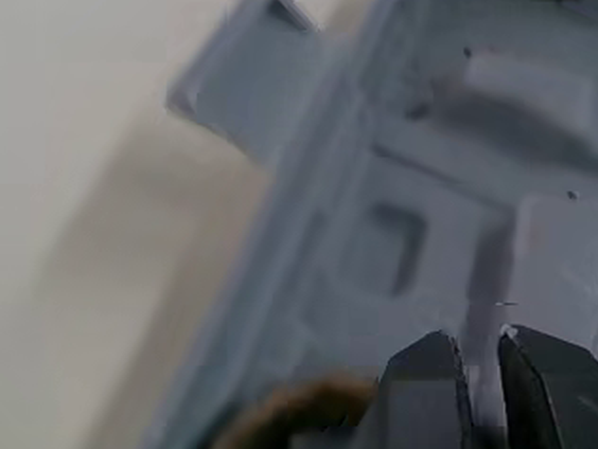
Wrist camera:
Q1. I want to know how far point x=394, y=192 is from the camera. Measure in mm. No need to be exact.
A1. Approx. 145 mm.

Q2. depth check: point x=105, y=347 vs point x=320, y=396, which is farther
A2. Point x=105, y=347.

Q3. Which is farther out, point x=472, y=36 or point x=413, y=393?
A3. Point x=472, y=36.

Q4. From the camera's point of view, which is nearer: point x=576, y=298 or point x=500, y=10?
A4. Point x=576, y=298.

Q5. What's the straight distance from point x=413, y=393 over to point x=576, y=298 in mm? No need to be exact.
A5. Approx. 51 mm.

